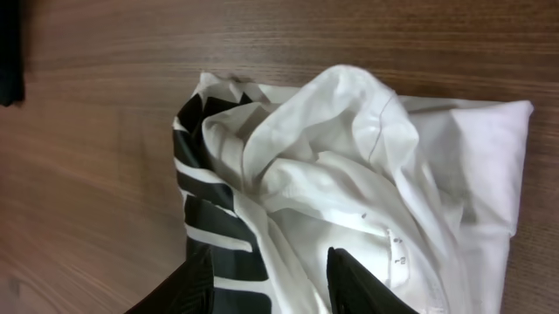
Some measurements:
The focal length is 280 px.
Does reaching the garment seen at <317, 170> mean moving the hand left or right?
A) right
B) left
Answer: A
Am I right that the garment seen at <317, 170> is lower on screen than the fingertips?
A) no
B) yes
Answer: A
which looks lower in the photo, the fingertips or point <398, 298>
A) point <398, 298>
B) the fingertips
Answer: A
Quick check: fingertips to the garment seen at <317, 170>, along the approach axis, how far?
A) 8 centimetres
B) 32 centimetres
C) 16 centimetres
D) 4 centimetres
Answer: A
